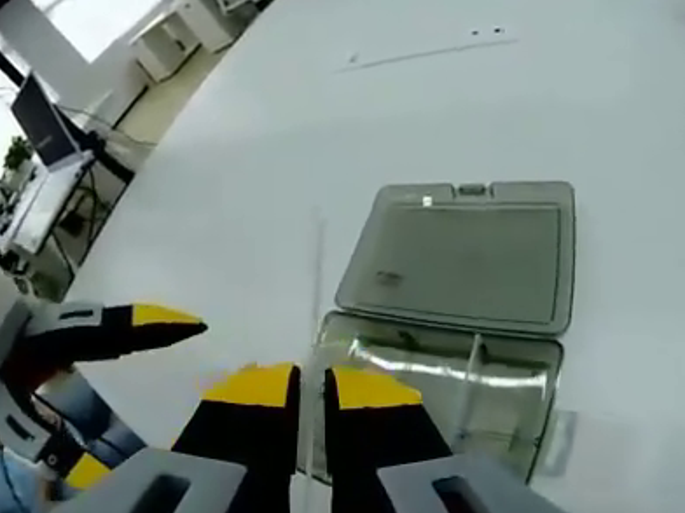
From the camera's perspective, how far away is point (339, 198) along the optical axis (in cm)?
37.2

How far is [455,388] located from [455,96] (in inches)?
11.76

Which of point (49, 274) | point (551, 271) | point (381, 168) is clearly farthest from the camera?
point (49, 274)

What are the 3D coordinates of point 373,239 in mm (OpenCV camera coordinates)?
(24, -13, 291)

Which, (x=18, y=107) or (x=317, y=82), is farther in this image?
(x=18, y=107)

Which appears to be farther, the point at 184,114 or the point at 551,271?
the point at 184,114

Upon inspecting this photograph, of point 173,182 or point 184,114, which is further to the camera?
point 184,114

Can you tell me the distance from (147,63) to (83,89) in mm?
933

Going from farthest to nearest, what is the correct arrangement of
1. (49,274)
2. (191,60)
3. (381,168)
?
(191,60) → (49,274) → (381,168)

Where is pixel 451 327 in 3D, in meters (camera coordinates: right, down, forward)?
(0.067, 0.044, 0.217)

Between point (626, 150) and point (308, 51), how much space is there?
562mm

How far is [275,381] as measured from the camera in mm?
101

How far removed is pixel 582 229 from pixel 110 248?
0.690 meters

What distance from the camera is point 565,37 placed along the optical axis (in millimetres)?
324

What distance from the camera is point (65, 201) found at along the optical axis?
1.959ft

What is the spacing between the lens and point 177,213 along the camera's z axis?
51.6 cm

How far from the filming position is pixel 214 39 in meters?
3.204

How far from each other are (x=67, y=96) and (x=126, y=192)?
4.305 m

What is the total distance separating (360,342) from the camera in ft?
0.913

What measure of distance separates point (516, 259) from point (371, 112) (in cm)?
27.0

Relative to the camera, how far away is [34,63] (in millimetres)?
2817

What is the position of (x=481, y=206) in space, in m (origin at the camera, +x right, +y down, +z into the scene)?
(0.106, -0.035, 0.265)

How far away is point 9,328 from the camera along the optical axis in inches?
5.97
